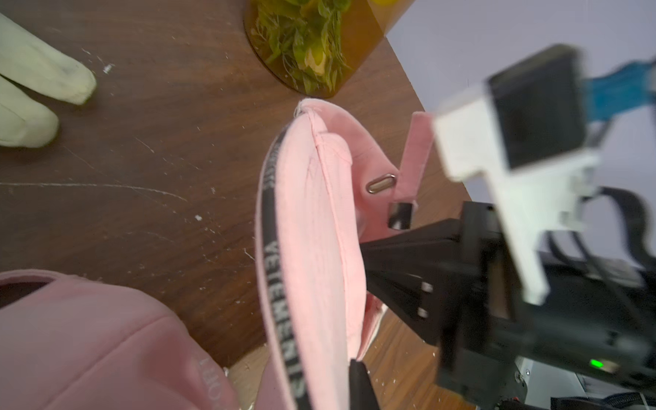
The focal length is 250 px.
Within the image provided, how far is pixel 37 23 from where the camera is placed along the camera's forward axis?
201 mm

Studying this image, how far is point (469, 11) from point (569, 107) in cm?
46.2

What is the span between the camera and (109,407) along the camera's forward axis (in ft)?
0.286

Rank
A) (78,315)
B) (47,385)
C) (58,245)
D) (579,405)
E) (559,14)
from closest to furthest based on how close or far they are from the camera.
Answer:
(47,385) → (78,315) → (58,245) → (579,405) → (559,14)

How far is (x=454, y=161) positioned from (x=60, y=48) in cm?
28.6

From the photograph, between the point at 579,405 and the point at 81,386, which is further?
the point at 579,405

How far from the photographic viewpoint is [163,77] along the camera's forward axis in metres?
0.237

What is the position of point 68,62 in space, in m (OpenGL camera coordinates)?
(-0.184, 0.094, -0.191)

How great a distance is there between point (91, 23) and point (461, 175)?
30.0 cm

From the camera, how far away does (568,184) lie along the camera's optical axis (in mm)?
91

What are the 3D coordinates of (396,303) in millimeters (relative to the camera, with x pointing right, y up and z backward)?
(44, -60, -155)

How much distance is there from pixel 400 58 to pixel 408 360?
1.673 feet

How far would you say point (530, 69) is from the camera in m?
0.079

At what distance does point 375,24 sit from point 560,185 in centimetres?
24.8

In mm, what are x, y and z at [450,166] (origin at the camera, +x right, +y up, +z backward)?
(47, 13, -95)

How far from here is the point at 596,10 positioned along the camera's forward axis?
33.2 cm

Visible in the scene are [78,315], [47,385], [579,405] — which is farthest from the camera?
[579,405]

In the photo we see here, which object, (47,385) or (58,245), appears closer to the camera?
(47,385)

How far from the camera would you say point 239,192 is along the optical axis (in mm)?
237

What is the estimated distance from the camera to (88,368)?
0.090 m

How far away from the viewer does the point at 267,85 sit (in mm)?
298

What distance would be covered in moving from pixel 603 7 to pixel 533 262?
426 millimetres

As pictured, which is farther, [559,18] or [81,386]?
[559,18]
